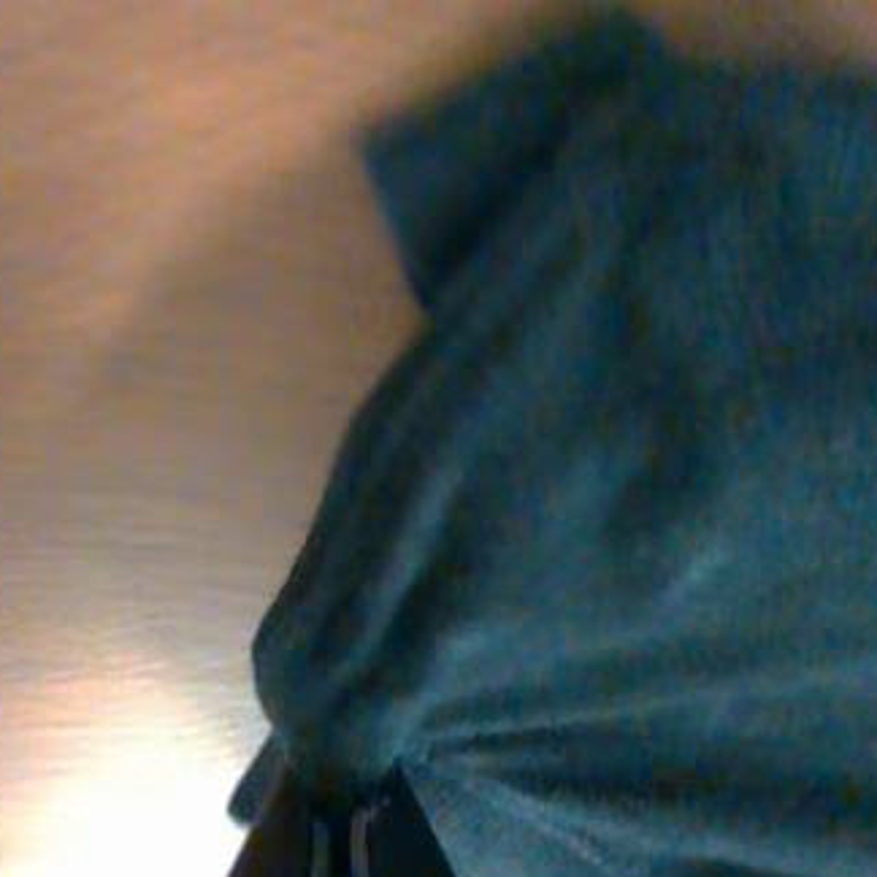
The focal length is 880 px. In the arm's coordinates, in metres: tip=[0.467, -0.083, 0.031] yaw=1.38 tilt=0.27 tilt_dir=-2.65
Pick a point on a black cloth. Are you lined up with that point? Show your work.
Black cloth: at (748, 594)
Spot straight below the gripper: (384, 677)
Offset right in the image ~ 0.048 m
Offset up in the image ~ 0.015 m
Image right, in the arm's axes = (cos(yaw), sin(yaw)) = (cos(1.38), sin(1.38)) = (0.190, 0.982)
Image up, in the arm's axes = (-sin(yaw), cos(yaw)) = (-0.982, 0.190)
Move = offset right * image right + offset up * image up = 0.048 * (0.190, 0.982) + 0.015 * (-0.982, 0.190) = (-0.006, 0.050) m
New position = tip + move = (0.467, -0.083) + (-0.006, 0.050) = (0.461, -0.033) m
Distance to move = sqrt((-0.006)**2 + 0.050**2) = 0.050 m
Lined up (within 0.02 m)? 0.050 >= 0.02, so no
